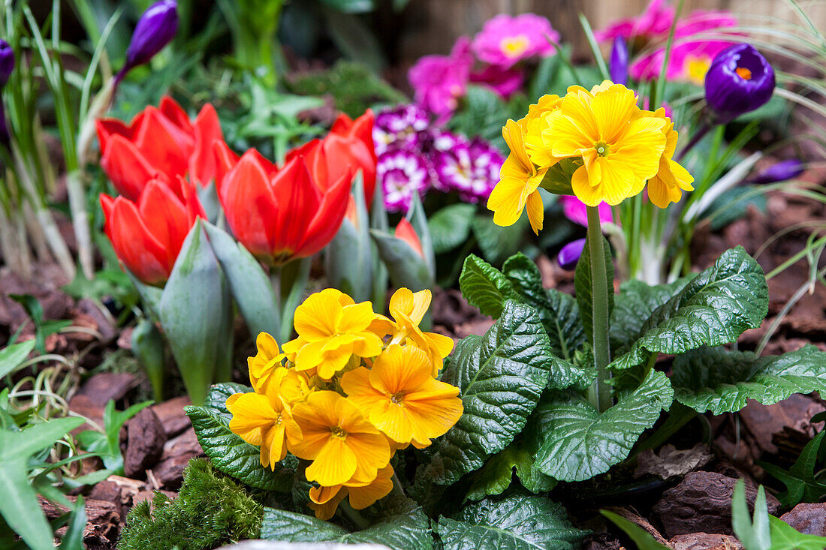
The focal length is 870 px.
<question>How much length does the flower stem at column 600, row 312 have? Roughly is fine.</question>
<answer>0.09 m.</answer>
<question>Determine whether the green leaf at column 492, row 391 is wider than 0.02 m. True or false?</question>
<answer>True.</answer>
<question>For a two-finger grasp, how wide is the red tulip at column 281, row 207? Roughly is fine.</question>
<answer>0.07 m.</answer>
